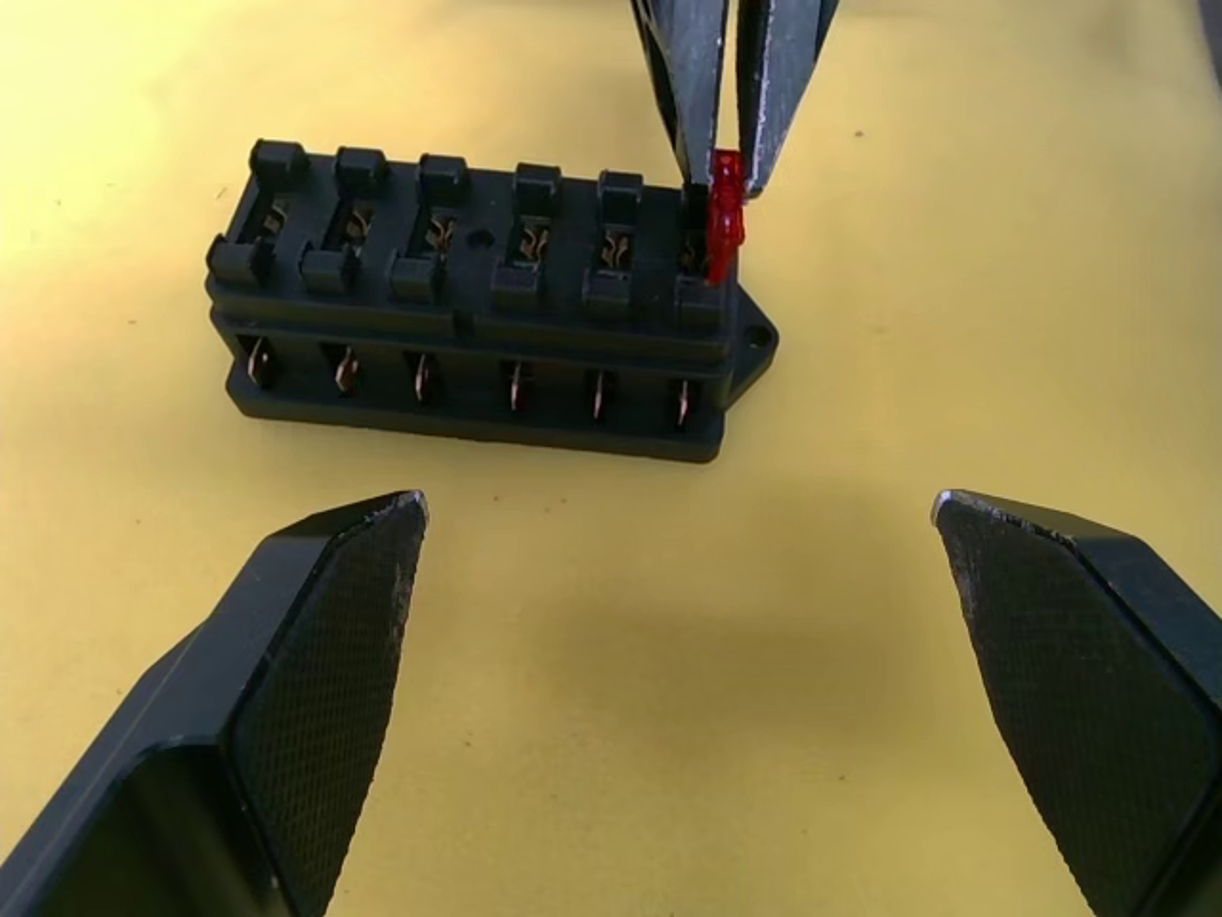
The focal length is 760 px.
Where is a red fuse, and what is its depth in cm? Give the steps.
Location: (728, 220)
Edges: (725, 149), (725, 276)
Size in the image = 276 − 149 = 127 px
True size ≈ 1.9 cm
Distance = focal length × true size ÷ size in the image = 760 × 1.9 ÷ 127 = 11.4 cm
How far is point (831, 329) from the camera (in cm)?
15.1
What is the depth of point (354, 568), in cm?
7.7
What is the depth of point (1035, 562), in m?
0.08
